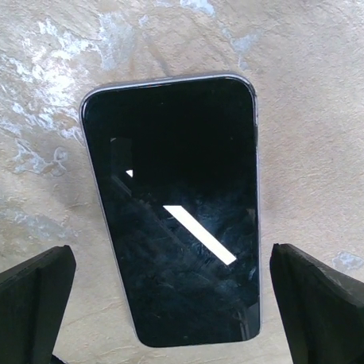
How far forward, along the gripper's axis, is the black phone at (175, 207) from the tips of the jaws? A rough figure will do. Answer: I'd say 18 millimetres.
